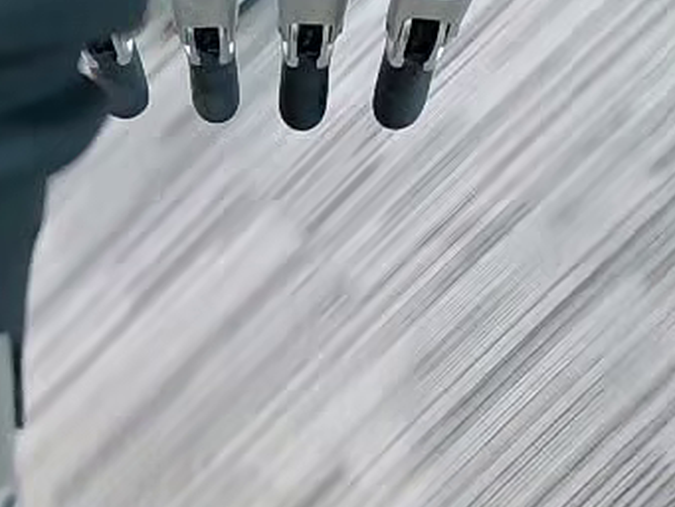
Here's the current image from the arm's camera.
Question: Depth of point (258, 197) from the viewer? Answer in a sentence.
Answer: Point (258, 197) lies at roughly 789mm from the camera.

Question: checking depth order, point (483, 337) or point (495, 36) nearer the camera? Answer in a sentence.
Answer: Point (483, 337) and point (495, 36) differ in depth, and the closer of them is point (483, 337).

Question: If I'm looking through this camera, how far away is point (606, 96)? Answer in a sentence.
Answer: The distance between the lens and point (606, 96) is 701mm.

Question: Please estimate how far point (258, 197) lies from point (495, 36). Answer in a sentence.
Answer: Going straight from point (258, 197) to point (495, 36) covers 338mm.

Question: Point (598, 349) from point (60, 365), distance? Answer in a sentence.
Answer: The segment joining point (598, 349) and point (60, 365) has a length of 635mm.

Question: Which has the larger distance to the camera, point (598, 349) or point (60, 365)? Answer in a sentence.
Answer: Of the pair point (598, 349) and point (60, 365), the one farther out is point (60, 365).

